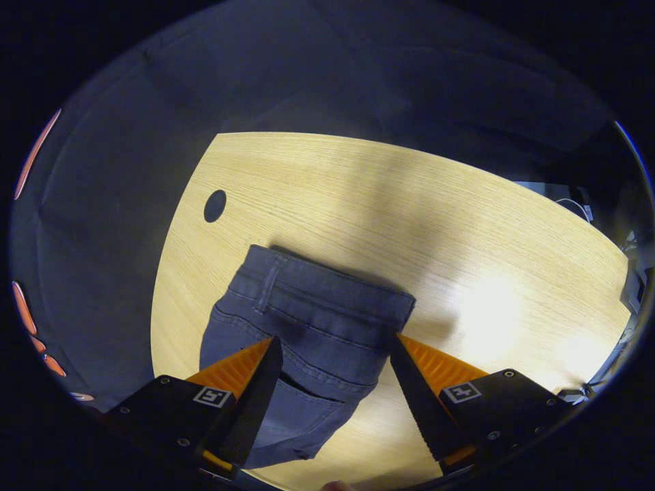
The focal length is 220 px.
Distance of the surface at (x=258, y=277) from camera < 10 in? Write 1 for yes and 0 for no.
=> 1
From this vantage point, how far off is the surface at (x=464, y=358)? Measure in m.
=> 0.134 m
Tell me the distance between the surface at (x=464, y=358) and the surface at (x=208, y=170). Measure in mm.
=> 473 mm
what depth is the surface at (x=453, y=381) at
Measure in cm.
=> 6.8 cm
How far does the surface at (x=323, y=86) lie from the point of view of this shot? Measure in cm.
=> 39.3 cm
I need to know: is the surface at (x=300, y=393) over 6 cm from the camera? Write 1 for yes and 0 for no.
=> 1
